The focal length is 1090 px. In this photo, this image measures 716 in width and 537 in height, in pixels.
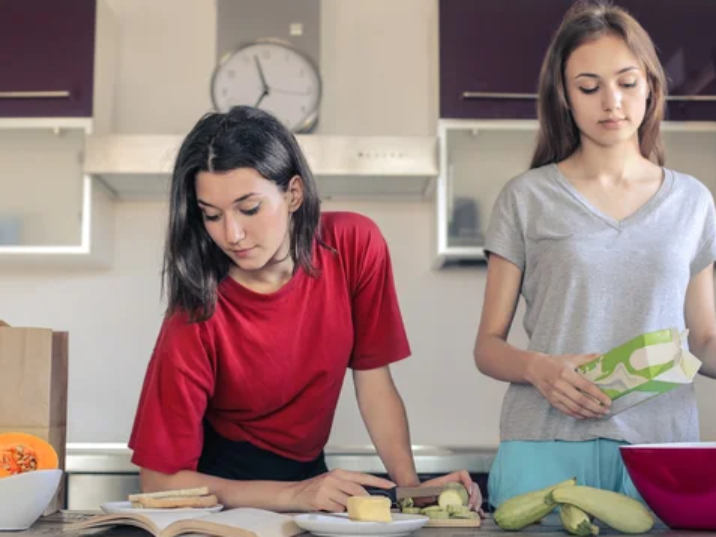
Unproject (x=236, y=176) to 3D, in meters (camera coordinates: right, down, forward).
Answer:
(-0.18, -0.14, 1.64)

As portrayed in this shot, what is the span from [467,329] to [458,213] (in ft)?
1.48

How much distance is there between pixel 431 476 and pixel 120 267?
1191mm

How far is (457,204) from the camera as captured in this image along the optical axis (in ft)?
10.1

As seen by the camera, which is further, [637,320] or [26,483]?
[637,320]

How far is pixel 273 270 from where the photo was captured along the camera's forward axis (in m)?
1.77

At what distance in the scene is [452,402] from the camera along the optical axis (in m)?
3.36

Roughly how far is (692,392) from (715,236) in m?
0.26

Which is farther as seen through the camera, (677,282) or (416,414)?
(416,414)

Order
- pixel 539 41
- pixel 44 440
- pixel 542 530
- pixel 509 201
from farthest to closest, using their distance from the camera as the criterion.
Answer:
1. pixel 539 41
2. pixel 509 201
3. pixel 44 440
4. pixel 542 530

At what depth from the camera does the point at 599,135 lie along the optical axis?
5.69 ft

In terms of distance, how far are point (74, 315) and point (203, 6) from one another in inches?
41.5

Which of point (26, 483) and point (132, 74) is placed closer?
point (26, 483)

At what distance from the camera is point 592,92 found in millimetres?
1734

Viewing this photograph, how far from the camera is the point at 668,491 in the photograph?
1217 mm

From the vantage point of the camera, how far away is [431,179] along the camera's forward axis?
3.09 meters

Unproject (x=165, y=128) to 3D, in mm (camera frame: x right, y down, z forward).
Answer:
(-597, -436, 3409)

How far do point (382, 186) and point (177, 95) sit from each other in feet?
2.43

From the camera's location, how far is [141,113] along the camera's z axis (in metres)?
3.42

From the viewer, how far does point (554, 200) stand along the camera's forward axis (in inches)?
69.1

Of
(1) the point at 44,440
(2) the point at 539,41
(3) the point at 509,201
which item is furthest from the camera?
(2) the point at 539,41

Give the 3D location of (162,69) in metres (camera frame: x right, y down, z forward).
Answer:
(-0.61, -0.62, 3.44)

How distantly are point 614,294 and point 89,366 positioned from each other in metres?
2.10
